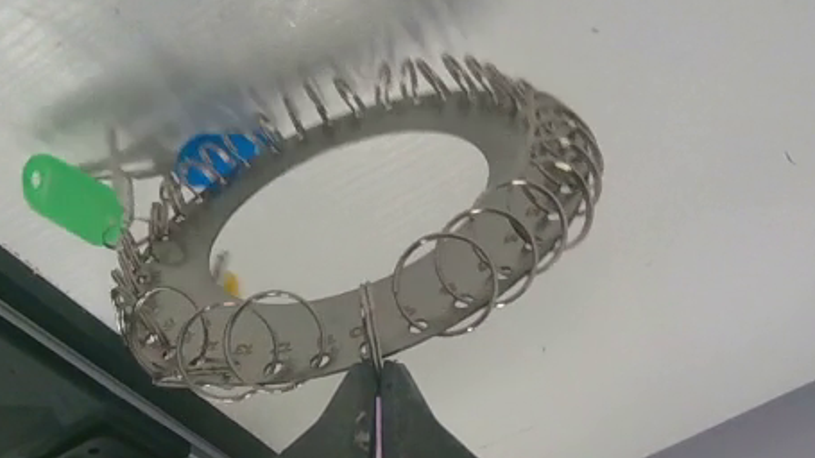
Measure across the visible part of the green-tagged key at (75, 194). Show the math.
Real size ≈ 2.1 cm
Endpoints: (57, 225), (87, 175)
Apparent size = √((87 - 57)² + (225 - 175)²) = 58 px
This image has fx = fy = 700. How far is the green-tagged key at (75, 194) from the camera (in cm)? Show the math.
Distance from the camera = focal length × real size / apparent size = 700 × 2.1 / 58 = 25.3 cm
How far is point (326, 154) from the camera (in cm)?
30.1
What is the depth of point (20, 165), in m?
0.269
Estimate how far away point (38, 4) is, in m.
0.230
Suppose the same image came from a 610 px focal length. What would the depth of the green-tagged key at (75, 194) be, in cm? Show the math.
Distance from the camera = focal length × real size / apparent size = 610 × 2.1 / 58 = 22.1 cm
